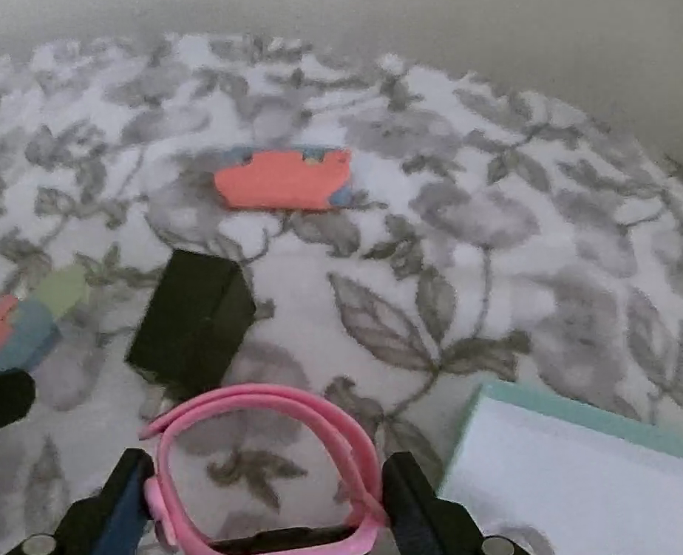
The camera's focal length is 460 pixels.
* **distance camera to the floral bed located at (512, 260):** 0.223 m.
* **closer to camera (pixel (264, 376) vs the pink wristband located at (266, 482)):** The pink wristband located at (266, 482).
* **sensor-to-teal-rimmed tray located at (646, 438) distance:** 0.151 m.
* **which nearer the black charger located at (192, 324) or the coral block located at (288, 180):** The black charger.
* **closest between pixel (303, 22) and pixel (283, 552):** Pixel (283, 552).
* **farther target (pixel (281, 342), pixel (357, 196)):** Pixel (357, 196).
